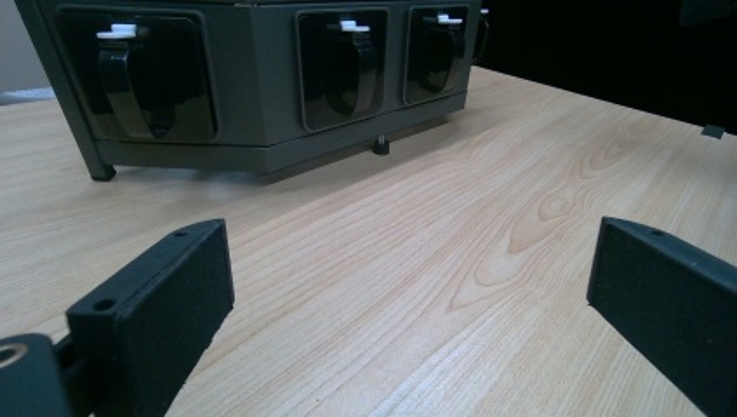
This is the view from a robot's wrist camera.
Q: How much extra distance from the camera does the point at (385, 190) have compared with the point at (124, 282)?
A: About 26.7 centimetres
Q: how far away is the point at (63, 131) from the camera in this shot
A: About 38.0 centimetres
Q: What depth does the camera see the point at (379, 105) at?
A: About 35.9 centimetres
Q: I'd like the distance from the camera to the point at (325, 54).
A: About 29.1 centimetres
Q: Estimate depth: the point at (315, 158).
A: About 36.7 centimetres
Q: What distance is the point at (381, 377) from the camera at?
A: About 17.9 centimetres
